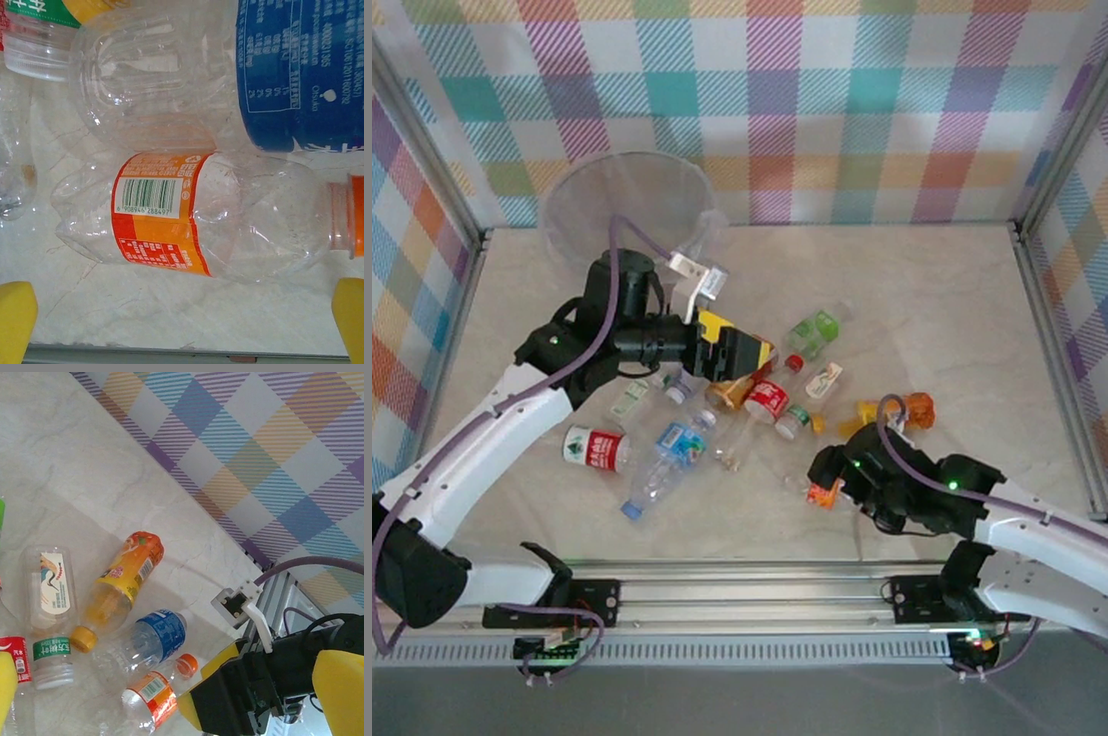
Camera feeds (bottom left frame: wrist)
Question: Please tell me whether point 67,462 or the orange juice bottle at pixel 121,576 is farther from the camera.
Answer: Point 67,462

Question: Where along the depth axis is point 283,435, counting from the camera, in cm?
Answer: 62.1 centimetres

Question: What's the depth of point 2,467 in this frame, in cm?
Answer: 43.6 centimetres

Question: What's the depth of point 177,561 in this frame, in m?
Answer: 0.561 metres

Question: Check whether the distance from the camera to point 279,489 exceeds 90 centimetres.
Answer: Nope

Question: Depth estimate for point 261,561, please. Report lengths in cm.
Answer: 77.9 centimetres

